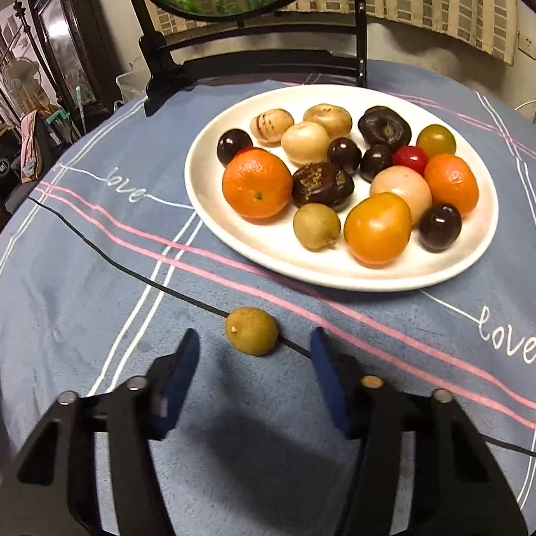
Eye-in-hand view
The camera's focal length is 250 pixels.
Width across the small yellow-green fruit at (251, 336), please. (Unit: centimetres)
2.9 cm or so.
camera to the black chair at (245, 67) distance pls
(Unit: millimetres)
About 305 mm.
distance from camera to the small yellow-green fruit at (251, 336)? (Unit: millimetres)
The small yellow-green fruit at (251, 336) sits about 121 mm away.
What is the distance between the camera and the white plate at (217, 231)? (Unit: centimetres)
13.8 cm from the camera.
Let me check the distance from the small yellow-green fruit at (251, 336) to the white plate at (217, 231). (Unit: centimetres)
About 6.0 cm.
